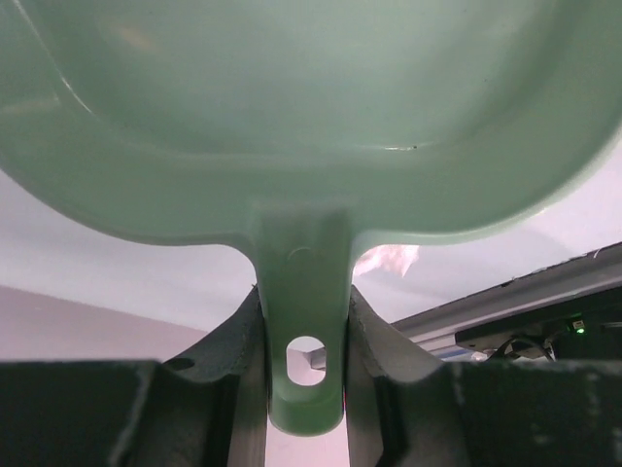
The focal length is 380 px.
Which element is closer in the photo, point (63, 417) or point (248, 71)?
point (63, 417)

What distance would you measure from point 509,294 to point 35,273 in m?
0.336

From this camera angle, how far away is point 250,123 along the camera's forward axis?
4.36 inches

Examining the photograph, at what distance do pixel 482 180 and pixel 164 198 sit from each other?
0.278 ft

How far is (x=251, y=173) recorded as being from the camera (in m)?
0.110

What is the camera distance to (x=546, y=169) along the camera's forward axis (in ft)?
0.295

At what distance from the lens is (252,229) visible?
0.317ft

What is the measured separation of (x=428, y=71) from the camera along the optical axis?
0.343 ft

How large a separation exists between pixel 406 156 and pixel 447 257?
0.380ft

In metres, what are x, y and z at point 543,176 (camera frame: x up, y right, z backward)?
(0.014, 0.055, -0.090)

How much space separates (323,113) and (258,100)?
0.019 m

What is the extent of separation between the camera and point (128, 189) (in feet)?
0.326

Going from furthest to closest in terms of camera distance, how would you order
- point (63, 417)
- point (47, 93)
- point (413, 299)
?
1. point (413, 299)
2. point (47, 93)
3. point (63, 417)

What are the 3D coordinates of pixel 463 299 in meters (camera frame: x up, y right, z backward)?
(-0.044, 0.105, -0.267)

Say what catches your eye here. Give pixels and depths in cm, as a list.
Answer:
- mint-green dustpan (311,97): 10.9 cm

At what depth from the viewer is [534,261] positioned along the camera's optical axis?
0.689ft

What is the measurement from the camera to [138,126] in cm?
10.5

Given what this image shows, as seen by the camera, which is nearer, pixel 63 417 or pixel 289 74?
pixel 63 417
